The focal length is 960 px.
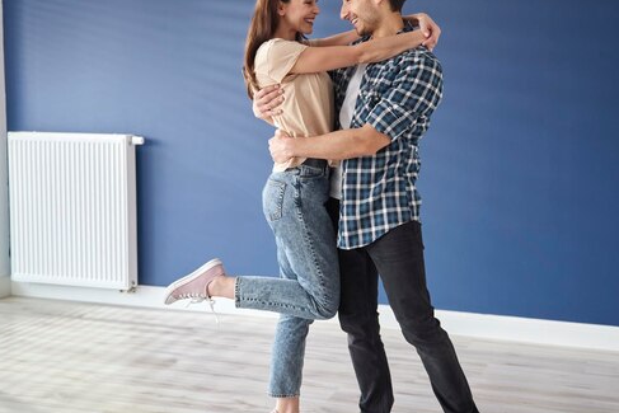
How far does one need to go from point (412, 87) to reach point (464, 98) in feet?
5.38

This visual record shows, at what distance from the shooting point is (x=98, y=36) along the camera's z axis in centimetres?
460

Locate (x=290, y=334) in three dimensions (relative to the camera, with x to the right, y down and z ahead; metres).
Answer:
(-0.06, 0.38, 2.84)

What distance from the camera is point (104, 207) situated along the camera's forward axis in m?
4.55

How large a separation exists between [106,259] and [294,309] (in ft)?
6.89

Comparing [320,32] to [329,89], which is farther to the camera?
[320,32]

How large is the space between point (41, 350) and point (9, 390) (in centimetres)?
52

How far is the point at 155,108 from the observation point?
179 inches

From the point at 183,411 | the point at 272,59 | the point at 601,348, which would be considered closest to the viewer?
the point at 272,59

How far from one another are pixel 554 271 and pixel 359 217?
175 cm

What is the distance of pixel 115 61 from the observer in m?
4.59

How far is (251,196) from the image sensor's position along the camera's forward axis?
447cm

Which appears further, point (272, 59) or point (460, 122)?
point (460, 122)

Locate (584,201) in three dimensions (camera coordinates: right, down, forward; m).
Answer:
(1.14, -0.02, 4.00)

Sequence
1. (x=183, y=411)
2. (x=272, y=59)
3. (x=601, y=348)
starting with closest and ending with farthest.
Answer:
(x=272, y=59) → (x=183, y=411) → (x=601, y=348)

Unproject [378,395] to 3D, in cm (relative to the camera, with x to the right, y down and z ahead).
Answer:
(21, 57, 290)

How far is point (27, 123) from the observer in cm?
476

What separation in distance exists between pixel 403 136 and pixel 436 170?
160 centimetres

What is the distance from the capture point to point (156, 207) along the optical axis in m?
4.61

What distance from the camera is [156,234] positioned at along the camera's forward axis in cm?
463

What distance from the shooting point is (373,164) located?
258 cm

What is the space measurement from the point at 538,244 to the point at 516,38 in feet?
2.86

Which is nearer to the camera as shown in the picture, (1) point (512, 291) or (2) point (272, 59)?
(2) point (272, 59)
